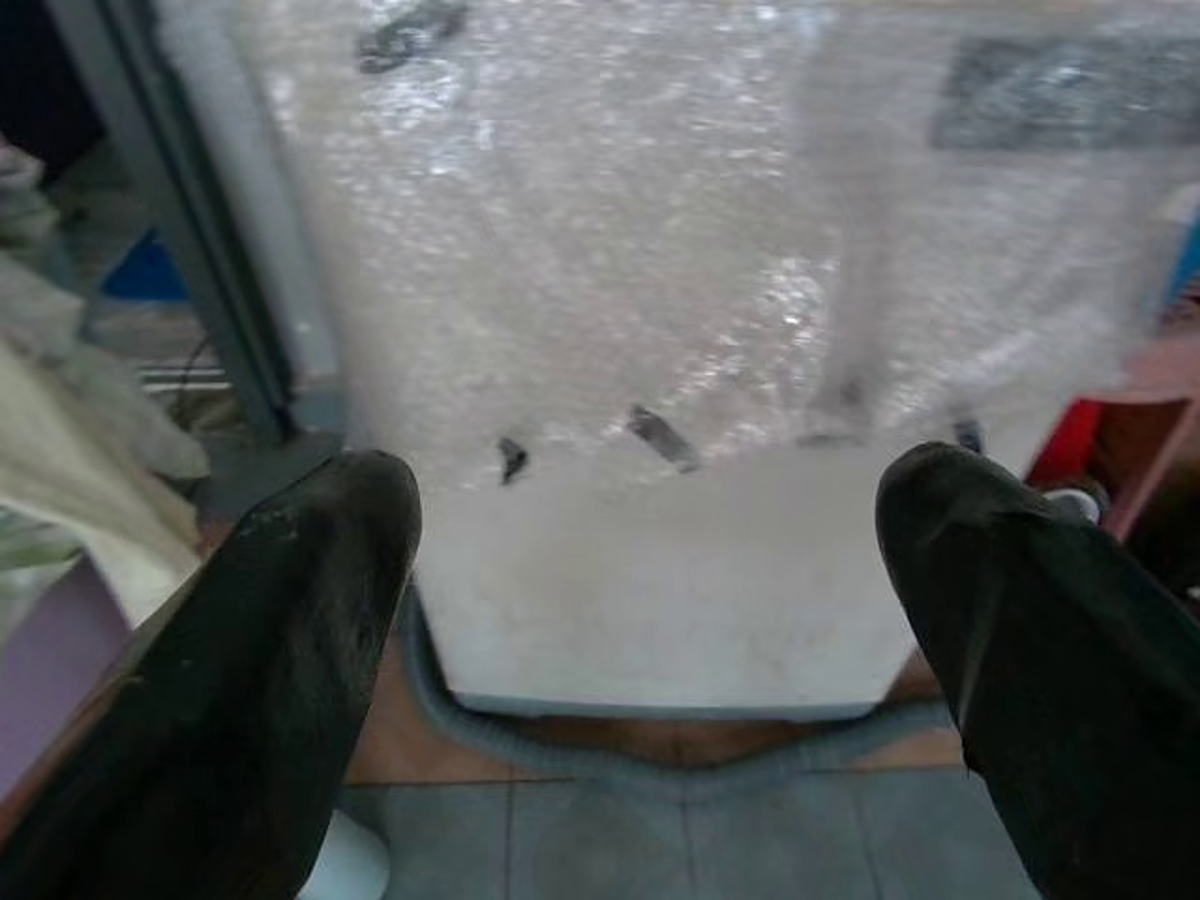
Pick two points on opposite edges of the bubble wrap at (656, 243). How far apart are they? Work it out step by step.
Real span ≈ 45.8 cm
Edge pixels: (315, 243), (1172, 243)
Apparent span = 1172 - 315 = 857 px
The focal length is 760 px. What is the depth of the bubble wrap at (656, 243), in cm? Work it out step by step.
Distance from the camera = focal length × real span / apparent span = 760 × 45.8 / 857 = 40.6 cm
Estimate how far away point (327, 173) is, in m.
0.376
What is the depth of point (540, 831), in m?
0.847
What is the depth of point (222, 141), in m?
0.919
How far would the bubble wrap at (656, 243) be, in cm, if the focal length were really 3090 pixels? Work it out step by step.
Distance from the camera = focal length × real span / apparent span = 3090 × 45.8 / 857 = 165.1 cm
